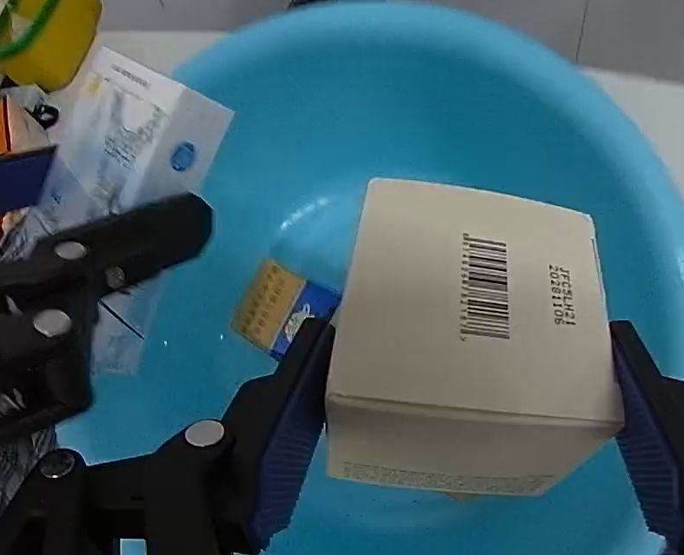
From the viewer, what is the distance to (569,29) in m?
1.160

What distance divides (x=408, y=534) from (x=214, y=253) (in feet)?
0.647

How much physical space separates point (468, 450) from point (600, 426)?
27 millimetres

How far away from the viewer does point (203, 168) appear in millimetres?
144

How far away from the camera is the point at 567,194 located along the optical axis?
208mm

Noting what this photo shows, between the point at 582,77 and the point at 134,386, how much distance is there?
10.80 inches

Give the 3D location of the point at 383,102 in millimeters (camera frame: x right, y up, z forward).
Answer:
(19, 86, 255)

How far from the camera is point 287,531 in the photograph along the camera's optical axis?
280 mm

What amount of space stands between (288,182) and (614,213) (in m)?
0.191

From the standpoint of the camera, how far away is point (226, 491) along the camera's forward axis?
2.93 inches

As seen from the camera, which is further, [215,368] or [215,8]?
[215,8]

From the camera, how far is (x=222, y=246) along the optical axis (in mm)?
322

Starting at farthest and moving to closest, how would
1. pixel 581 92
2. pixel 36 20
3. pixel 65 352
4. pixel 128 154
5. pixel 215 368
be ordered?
pixel 36 20
pixel 215 368
pixel 581 92
pixel 128 154
pixel 65 352

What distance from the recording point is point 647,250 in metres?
0.167

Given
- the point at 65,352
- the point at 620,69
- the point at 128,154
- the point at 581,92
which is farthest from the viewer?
the point at 620,69

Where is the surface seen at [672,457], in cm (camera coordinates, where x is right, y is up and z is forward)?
(4.7, -2.9, 6.5)

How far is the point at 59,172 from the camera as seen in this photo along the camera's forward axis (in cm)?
15.4

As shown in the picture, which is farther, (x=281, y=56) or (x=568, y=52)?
(x=568, y=52)

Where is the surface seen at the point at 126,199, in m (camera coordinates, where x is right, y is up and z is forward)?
(-0.058, 0.018, 0.132)

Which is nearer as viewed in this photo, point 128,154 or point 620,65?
point 128,154

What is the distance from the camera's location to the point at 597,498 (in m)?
0.176

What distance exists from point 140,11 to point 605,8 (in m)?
1.148

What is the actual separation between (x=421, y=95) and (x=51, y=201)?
170 mm
